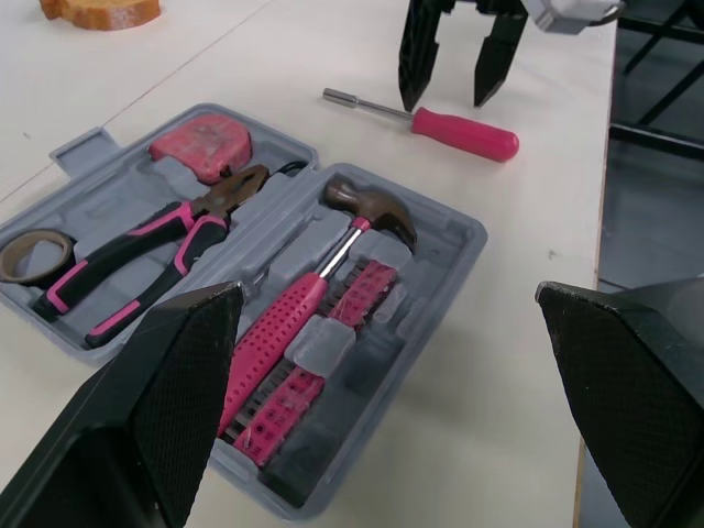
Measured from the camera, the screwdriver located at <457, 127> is 0.353 m away.
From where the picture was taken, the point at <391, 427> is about 0.213 m away.
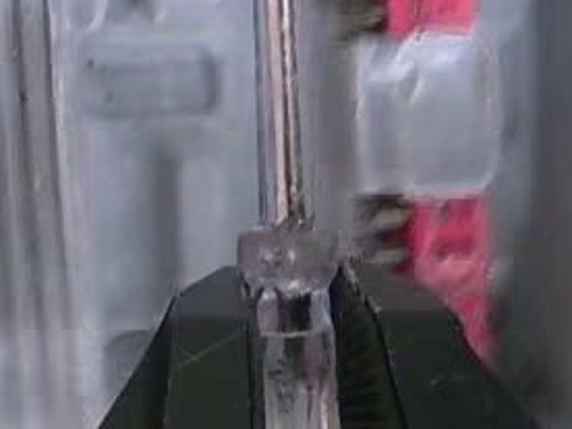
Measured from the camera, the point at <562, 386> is 0.181 m away.
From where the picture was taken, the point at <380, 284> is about 0.088 m away.
